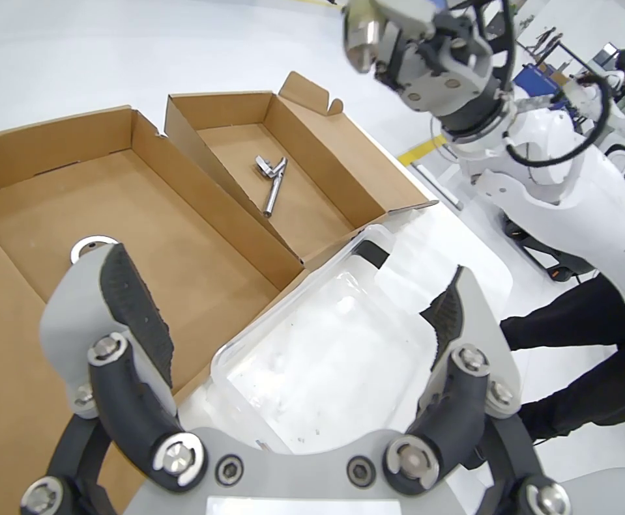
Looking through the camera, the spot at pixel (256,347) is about 34.8 centimeters away.
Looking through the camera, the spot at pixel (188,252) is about 37.6 centimeters away.
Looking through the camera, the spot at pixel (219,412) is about 29.6 centimeters away.
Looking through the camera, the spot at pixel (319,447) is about 32.3 centimeters away.
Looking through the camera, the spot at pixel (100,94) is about 126.8 centimeters away.
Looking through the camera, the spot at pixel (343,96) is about 245.0 centimeters away.
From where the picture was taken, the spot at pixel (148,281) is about 33.3 centimeters away.
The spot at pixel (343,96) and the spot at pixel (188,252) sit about 246.6 centimeters from each other.
